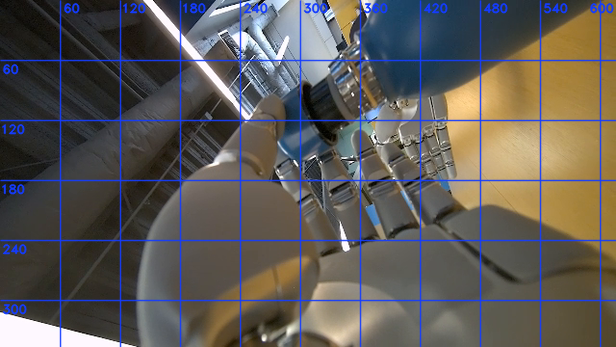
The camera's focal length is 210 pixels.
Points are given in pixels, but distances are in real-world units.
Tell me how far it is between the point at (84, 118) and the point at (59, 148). Estimated: 0.44 m.
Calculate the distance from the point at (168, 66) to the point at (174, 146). Close to 1.36 m.
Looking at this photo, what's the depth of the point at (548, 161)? The depth is 0.38 m.
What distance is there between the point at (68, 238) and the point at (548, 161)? About 2.14 m.
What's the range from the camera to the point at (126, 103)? 2.75 m from the camera.
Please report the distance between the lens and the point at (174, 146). Looks like 3.13 m.
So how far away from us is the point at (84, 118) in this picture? I'd estimate 2.30 m.
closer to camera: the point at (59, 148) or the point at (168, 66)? The point at (59, 148), by the look of it.
